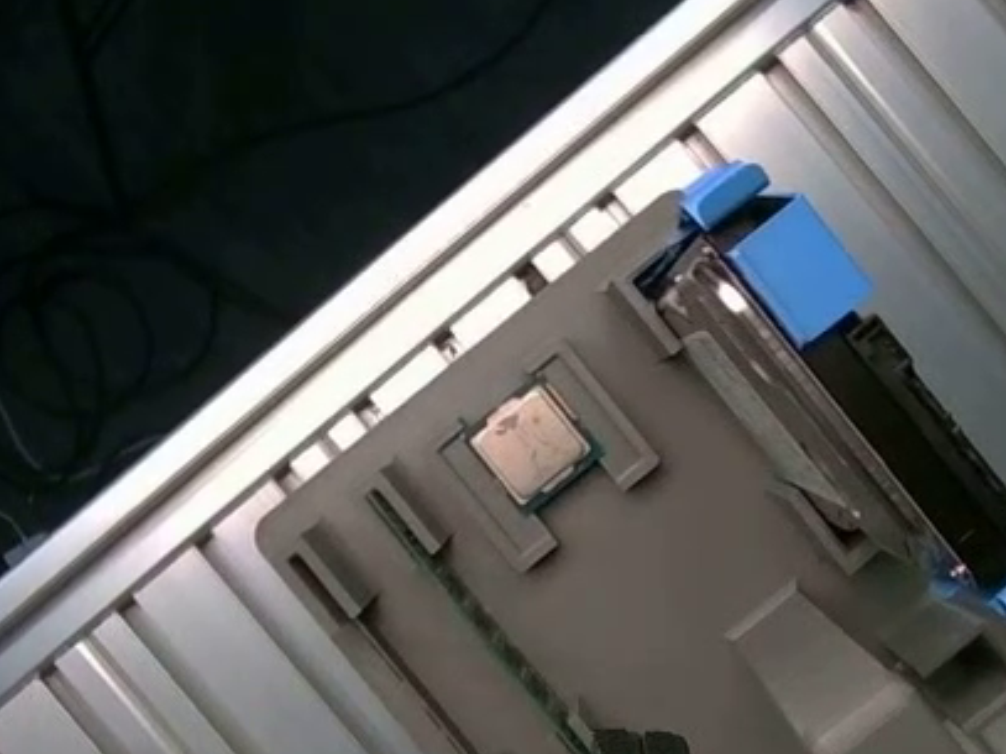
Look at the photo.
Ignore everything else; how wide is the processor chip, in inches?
1.3 inches
